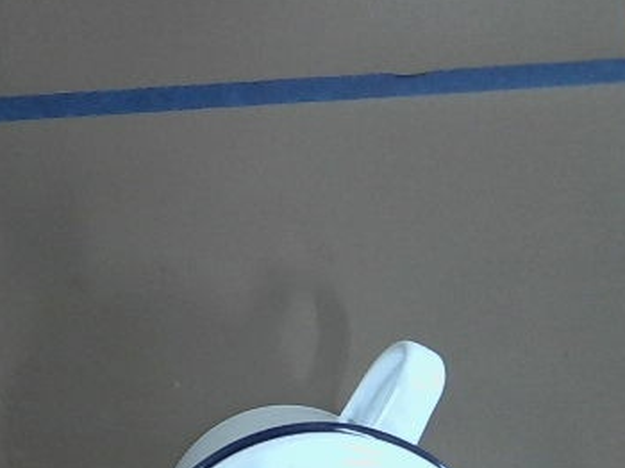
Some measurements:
Estimate depth: pixel (x=366, y=66). -> approx. 33.6 cm
Estimate depth: pixel (x=179, y=184). -> approx. 32.3 cm
Estimate depth: pixel (x=15, y=388). -> approx. 30.8 cm
